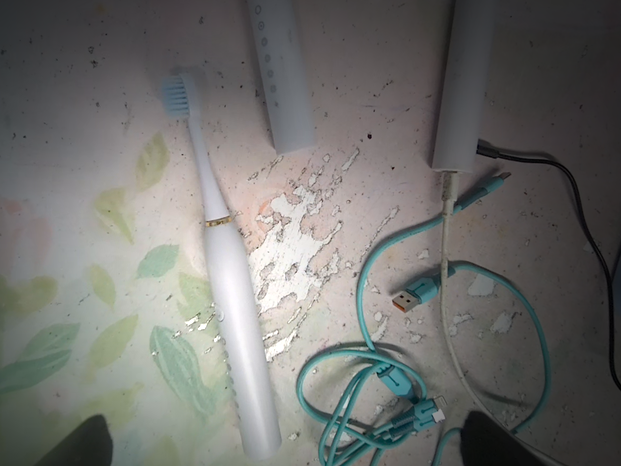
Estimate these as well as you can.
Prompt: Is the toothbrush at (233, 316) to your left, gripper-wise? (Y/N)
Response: Y

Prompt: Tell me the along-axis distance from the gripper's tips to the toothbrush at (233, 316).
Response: Estimated 0.093 m.

